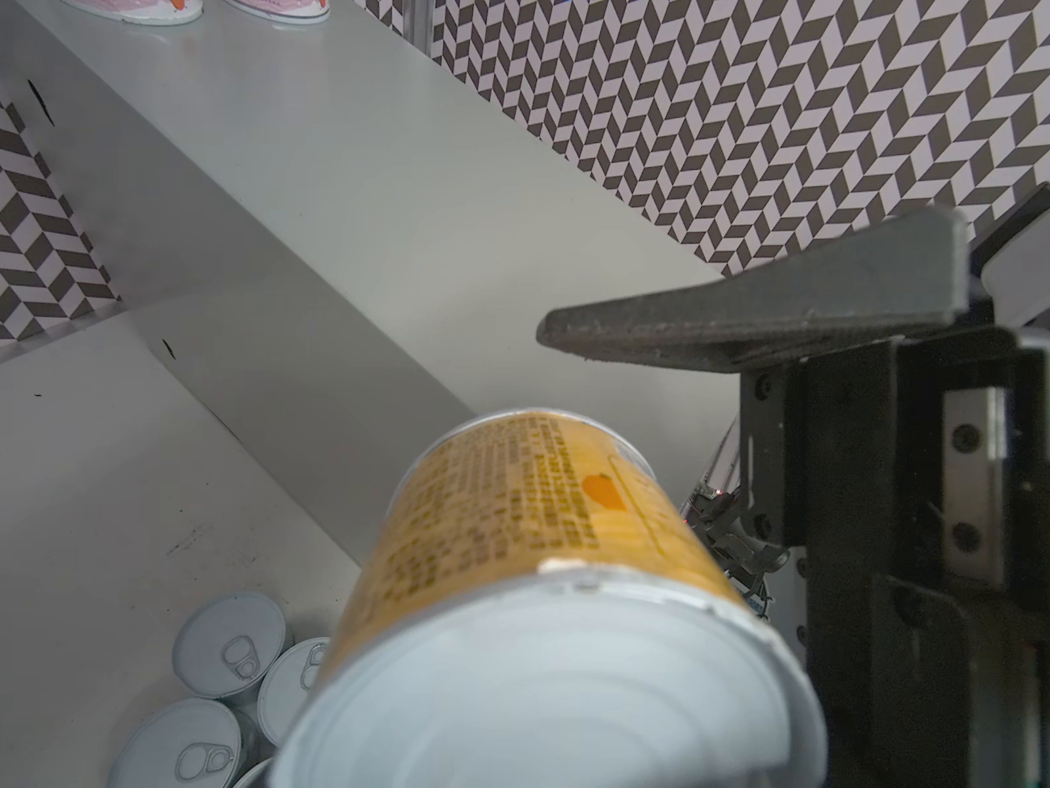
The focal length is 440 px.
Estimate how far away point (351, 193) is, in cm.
22.7
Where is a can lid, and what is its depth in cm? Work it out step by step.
Position in the image: (235, 633)
Edges: (197, 610), (262, 676)
Span in the image = √((262 - 197)² + (676 - 610)²) = 93 px
Actual span ≈ 7.3 cm
Distance from the camera = focal length × actual span / span in the image = 440 × 7.3 / 93 = 34.5 cm
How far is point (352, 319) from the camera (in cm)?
19.6
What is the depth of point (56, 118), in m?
0.28
